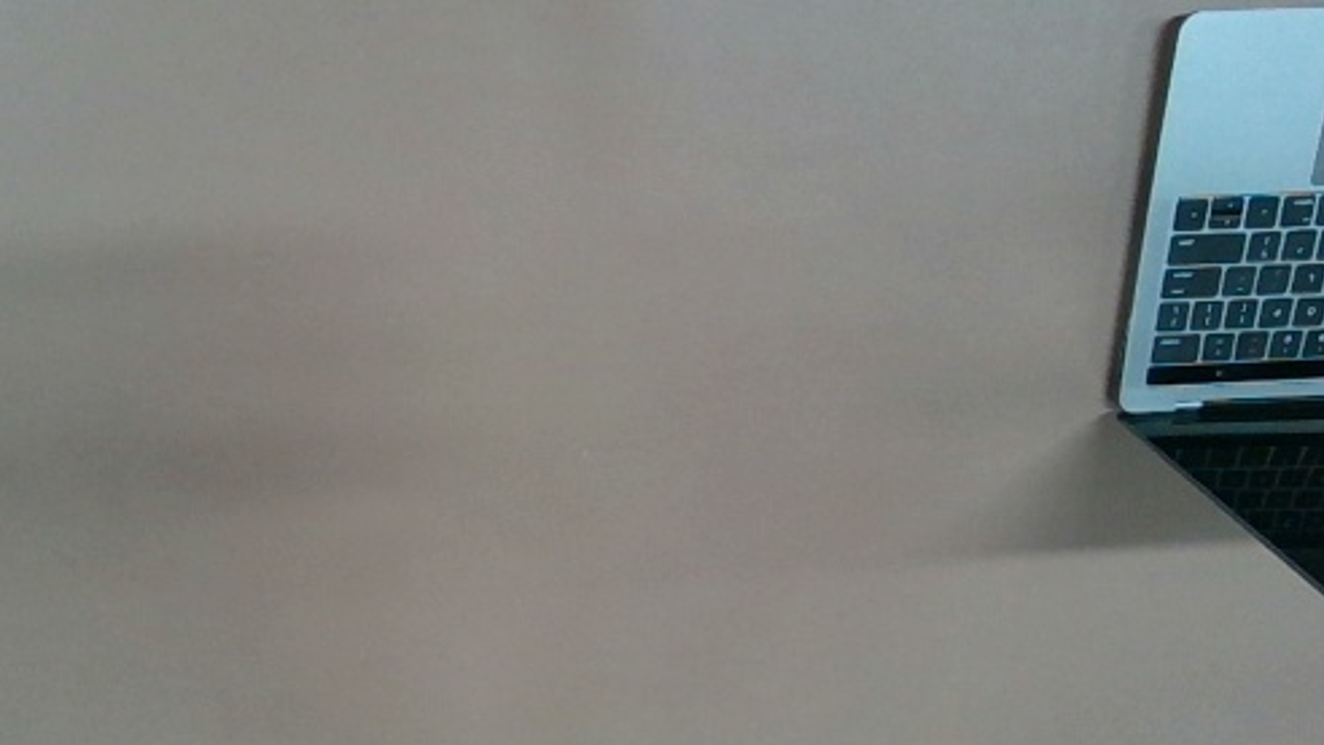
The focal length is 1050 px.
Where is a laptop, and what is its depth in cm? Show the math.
Position in the image: (1244, 372)
Edges: (1243, 12), (1243, 523)
Span in pixels = 523 − 12 = 511 px
Actual span ≈ 25.0 cm
Distance from the camera = focal length × actual span / span in pixels = 1050 × 25.0 / 511 = 51.4 cm
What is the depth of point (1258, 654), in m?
0.64
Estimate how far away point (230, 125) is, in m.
0.52
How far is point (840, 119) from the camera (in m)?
0.53
